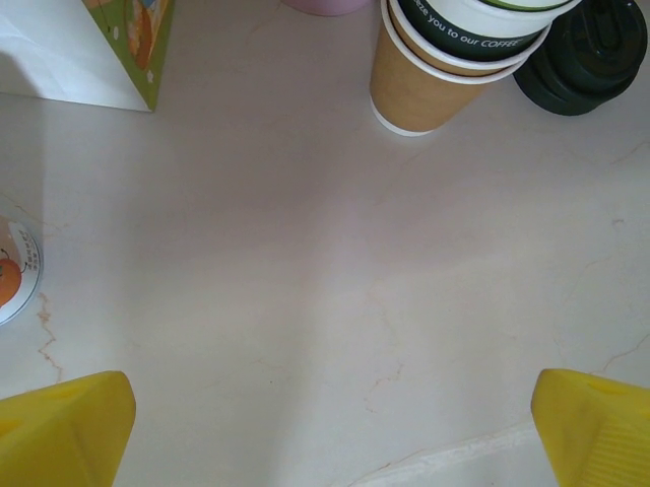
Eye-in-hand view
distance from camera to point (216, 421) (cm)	24.4
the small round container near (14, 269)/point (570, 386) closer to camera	point (570, 386)
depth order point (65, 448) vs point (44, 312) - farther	point (44, 312)
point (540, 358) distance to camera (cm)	27.5
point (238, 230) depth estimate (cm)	26.8
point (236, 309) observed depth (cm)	25.8
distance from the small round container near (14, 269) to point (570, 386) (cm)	26.6
